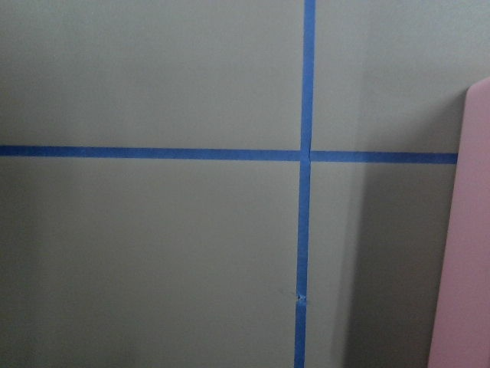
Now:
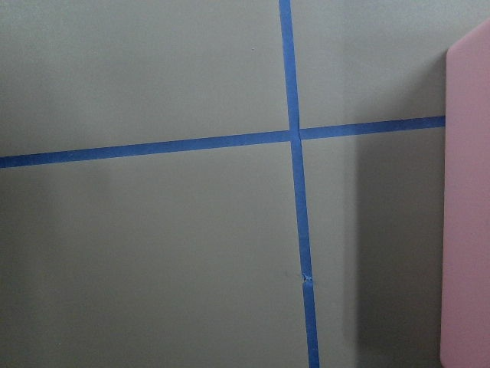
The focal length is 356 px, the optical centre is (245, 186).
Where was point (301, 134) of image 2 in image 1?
[311, 156]
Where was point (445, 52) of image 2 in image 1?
[465, 90]
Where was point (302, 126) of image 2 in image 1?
[313, 148]
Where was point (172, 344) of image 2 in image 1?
[162, 345]
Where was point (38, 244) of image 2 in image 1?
[44, 233]
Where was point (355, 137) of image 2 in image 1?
[365, 165]
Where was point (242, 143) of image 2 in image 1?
[252, 158]
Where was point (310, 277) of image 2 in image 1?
[304, 297]
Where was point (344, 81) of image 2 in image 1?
[360, 108]
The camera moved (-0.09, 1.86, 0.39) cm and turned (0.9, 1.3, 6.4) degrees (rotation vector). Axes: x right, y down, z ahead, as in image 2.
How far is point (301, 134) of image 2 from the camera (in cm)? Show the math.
Same point in image 1: (311, 156)
Lens distortion: small
With the camera's turn undone = (311, 156) rotated by (-0.9, -1.3, -6.4) degrees = (299, 155)
Shift in y = 155 − 134 = 21 px
Pixels from centre = 155 − 186 = -31 px
Depth = (focal length × move down − pixels from centre × move ahead) / shift = (356 × 1.86 − (-31) × 0.39) / 21 = (662.16 − (-12.09)) / 21 = 674.25 / 21 = 32.1 cm
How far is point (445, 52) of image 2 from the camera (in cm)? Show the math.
Same point in image 1: (465, 90)
Lens distortion: small
With the camera's turn undone = (465, 90) rotated by (-0.9, -1.3, -6.4) degrees = (442, 74)
Shift in y = 74 − 52 = 22 px
Pixels from centre = 74 − 186 = -112 px
Depth = (focal length × move down − pixels from centre × move ahead) / shift = (356 × 1.86 − (-112) × 0.39) / 22 = (662.16 − (-43.68)) / 22 = 705.84 / 22 = 32.1 cm
